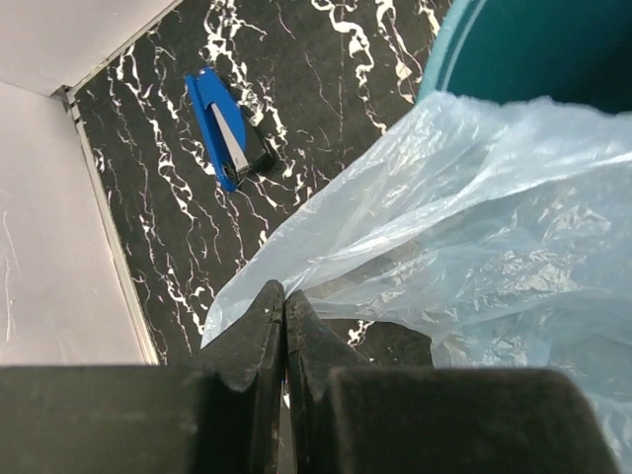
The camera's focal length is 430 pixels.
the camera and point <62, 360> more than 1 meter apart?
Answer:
Nope.
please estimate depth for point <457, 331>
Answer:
Roughly 15.9 centimeters.
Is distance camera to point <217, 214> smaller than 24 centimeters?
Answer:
Nope.
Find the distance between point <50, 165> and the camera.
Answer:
Roughly 59.8 centimeters.
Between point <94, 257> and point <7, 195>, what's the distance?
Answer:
Roughly 13.6 centimeters.
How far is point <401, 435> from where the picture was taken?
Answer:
Roughly 3.1 centimeters.
